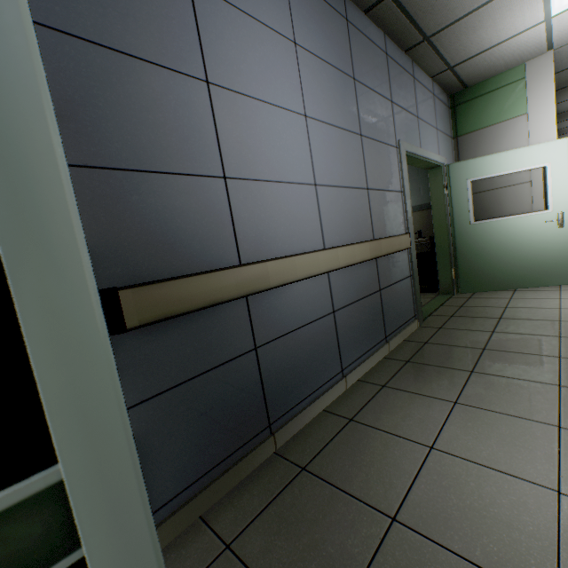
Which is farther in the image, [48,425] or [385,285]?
[385,285]

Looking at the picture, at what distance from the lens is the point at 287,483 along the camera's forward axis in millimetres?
1469

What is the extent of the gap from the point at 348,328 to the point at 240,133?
1.65 meters

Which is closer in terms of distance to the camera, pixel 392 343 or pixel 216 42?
pixel 216 42

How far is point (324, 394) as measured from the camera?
82.0 inches

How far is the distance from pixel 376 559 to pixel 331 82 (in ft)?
9.64

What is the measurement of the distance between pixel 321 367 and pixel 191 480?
1086 mm

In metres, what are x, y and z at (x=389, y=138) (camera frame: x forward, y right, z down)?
(3.06, 1.13, -1.57)

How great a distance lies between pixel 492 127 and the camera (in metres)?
4.54

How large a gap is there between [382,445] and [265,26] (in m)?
2.65

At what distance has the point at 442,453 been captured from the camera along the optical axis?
1.50 m

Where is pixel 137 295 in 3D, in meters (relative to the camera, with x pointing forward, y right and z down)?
(1.15, -0.60, 0.05)

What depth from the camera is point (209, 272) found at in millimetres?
1392

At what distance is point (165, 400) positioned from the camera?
128cm

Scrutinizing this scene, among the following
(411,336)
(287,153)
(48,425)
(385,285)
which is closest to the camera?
(48,425)

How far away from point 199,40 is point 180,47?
14cm

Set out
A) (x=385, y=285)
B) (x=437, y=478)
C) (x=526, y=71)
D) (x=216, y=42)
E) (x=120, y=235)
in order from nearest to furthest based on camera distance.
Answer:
(x=120, y=235) → (x=437, y=478) → (x=216, y=42) → (x=385, y=285) → (x=526, y=71)

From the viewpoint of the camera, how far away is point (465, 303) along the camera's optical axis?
13.6ft

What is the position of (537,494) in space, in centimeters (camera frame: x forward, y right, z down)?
(120, 107, 89)

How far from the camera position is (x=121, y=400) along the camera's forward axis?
397mm

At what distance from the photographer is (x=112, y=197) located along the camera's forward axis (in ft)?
3.78

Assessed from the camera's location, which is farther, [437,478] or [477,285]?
[477,285]

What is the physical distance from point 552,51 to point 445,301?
12.2ft
